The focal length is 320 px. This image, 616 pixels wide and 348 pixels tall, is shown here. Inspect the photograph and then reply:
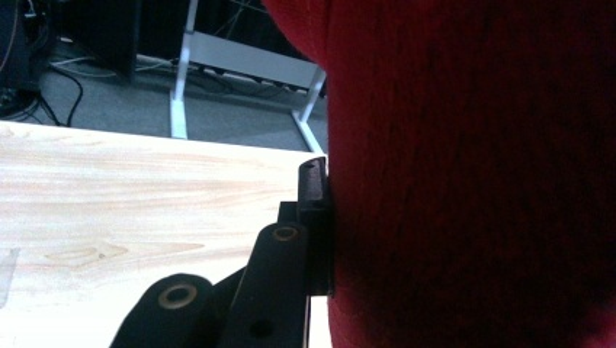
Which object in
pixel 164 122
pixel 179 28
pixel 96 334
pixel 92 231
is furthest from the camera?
pixel 179 28

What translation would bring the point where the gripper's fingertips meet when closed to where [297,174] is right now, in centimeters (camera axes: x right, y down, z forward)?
(-2.7, -0.7, 39.0)

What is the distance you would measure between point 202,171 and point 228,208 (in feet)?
0.235

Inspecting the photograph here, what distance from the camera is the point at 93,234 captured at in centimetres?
30.0

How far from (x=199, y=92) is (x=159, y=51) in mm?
335

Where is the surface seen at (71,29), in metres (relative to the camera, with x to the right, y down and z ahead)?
(-1.166, -0.715, 1.543)

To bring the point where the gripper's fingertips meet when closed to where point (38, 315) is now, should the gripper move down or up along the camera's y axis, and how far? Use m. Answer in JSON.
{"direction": "down", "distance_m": 0.098}

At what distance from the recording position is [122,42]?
1.361m

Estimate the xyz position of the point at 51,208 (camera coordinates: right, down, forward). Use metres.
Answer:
(-0.250, 0.033, 0.304)

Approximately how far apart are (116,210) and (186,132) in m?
1.183

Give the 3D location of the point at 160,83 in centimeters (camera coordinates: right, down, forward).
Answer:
(-80.4, -49.6, 171.0)

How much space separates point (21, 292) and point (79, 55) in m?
1.835

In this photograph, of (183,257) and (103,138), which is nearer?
(183,257)

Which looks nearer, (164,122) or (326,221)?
(326,221)

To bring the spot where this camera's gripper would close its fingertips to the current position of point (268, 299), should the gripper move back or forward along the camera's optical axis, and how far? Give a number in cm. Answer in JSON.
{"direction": "back", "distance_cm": 5.8}

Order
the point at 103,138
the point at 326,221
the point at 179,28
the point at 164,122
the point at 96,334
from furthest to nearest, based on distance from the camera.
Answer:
the point at 179,28 → the point at 164,122 → the point at 103,138 → the point at 96,334 → the point at 326,221

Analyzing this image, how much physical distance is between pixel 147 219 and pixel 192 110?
140.4 centimetres

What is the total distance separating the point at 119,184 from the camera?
357 mm

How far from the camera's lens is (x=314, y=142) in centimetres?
177.5

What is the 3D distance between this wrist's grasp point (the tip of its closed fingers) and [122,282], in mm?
252

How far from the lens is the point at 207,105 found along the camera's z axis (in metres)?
1.715

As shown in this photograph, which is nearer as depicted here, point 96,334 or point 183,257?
point 96,334

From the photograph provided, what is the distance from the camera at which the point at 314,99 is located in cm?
185.9

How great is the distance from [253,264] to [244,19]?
1900 millimetres

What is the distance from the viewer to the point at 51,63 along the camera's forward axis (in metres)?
1.485

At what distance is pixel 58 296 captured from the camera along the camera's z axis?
0.816ft

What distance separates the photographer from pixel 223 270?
32.1 centimetres
